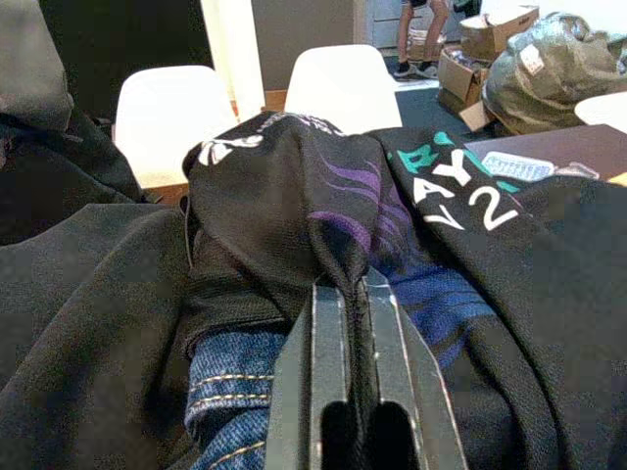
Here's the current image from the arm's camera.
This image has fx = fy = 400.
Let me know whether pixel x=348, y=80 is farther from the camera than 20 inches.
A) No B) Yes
B
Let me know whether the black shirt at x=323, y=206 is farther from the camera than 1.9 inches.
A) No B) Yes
B
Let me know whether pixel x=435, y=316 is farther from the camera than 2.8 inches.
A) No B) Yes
B
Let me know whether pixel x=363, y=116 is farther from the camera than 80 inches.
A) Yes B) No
B
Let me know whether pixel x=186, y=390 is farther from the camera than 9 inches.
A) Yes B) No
B
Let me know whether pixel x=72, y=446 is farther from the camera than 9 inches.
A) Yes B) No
B
